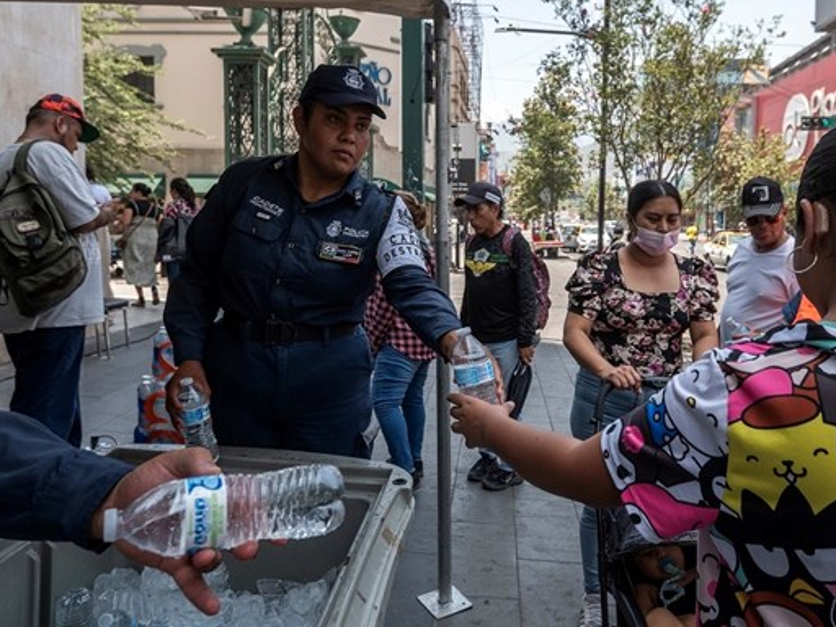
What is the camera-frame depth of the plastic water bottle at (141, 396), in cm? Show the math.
Edge pixels: (146, 375), (138, 443)
Real size across the line of sight ≈ 33.6 cm
Size in pixels = √((146 − 138)² + (443 − 375)²) = 68 px
Focal length ≈ 770 px
Depth = focal length × real size ÷ size in pixels = 770 × 33.6 ÷ 68 = 380.5 cm
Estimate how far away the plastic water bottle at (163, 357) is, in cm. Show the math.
Edge pixels: (163, 325), (163, 382)
Real size across the line of sight ≈ 29.3 cm
Size in pixels = 382 − 325 = 57 px
Depth = focal length × real size ÷ size in pixels = 770 × 29.3 ÷ 57 = 395.8 cm
